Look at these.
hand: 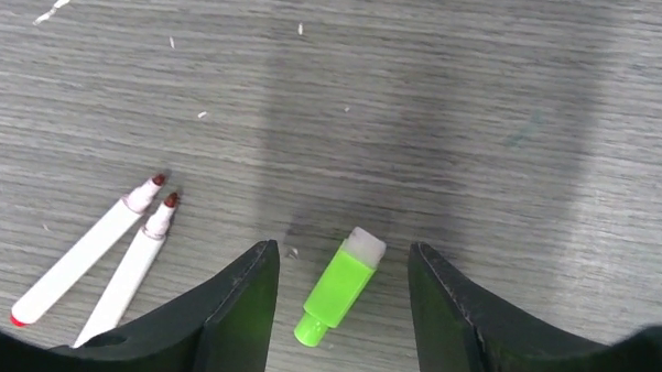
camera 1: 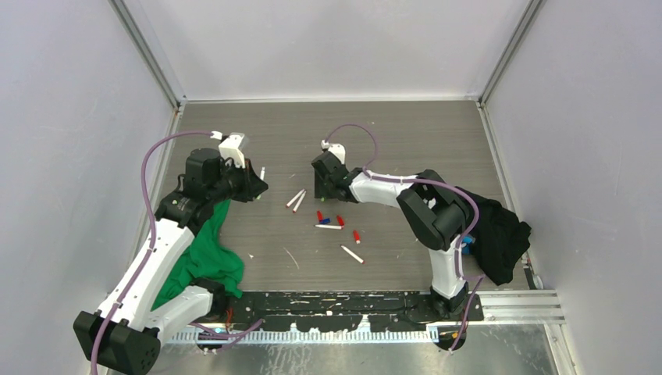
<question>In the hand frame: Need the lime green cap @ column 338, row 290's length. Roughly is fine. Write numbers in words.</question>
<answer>Forty-two millimetres.</answer>
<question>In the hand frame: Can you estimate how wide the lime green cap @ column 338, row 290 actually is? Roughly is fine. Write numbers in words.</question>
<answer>Thirteen millimetres.</answer>
